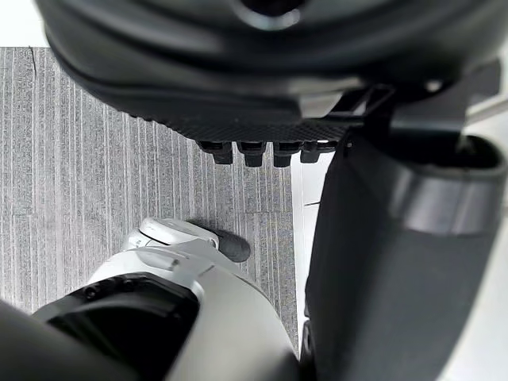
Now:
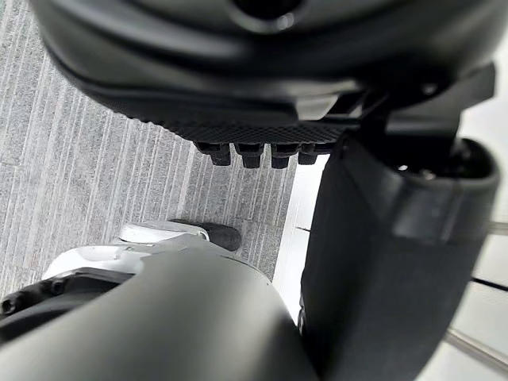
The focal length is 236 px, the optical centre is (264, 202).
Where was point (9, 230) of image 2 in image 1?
[37, 277]
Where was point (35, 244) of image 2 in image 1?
[64, 283]
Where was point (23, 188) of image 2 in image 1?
[41, 234]
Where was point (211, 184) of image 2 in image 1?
[215, 187]
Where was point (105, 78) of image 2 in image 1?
on the gripper
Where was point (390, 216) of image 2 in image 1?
on the gripper
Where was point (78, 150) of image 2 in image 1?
[84, 186]
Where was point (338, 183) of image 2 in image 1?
on the gripper
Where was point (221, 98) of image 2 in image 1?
on the gripper
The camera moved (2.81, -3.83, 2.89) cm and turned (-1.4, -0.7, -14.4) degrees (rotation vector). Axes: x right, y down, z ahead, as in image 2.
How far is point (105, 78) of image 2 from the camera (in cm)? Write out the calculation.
Same point in image 1: it moves with the camera, so can't triangulate
Depth: about 4.8 cm
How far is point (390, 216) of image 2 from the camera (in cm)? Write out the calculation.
Same point in image 1: it moves with the camera, so can't triangulate
Depth: about 4.2 cm
